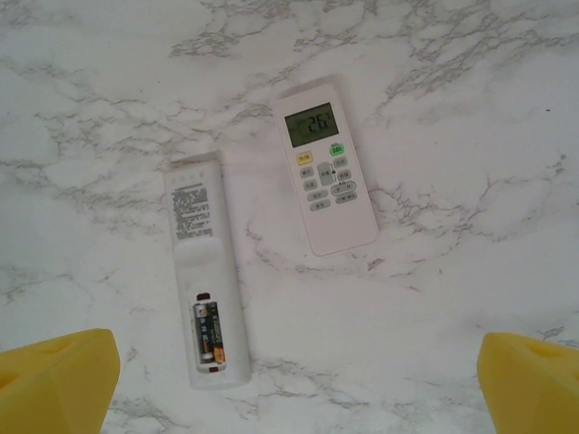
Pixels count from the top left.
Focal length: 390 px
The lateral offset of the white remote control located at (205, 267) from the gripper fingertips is 7 centimeters to the left.
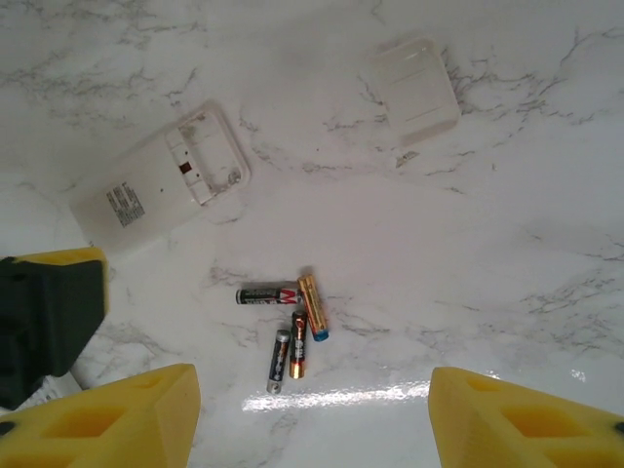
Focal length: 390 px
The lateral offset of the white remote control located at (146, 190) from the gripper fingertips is 11 centimeters to the left.
